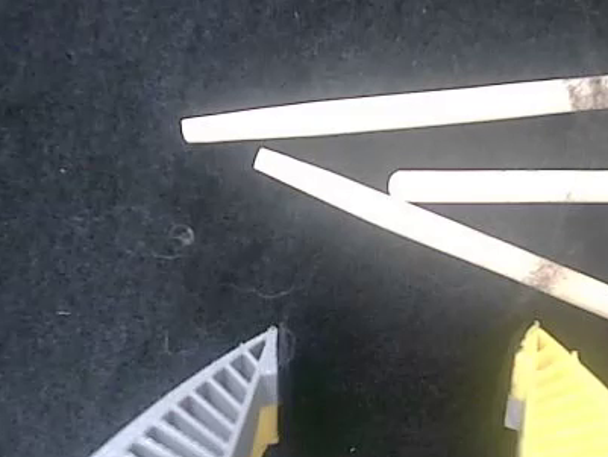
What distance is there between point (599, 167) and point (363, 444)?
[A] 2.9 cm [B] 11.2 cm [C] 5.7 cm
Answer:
C
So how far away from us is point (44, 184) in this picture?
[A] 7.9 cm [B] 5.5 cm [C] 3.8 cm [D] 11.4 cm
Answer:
D
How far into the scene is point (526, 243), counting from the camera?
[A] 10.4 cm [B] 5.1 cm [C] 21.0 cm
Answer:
A
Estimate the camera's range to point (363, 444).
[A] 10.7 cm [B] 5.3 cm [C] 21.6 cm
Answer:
A
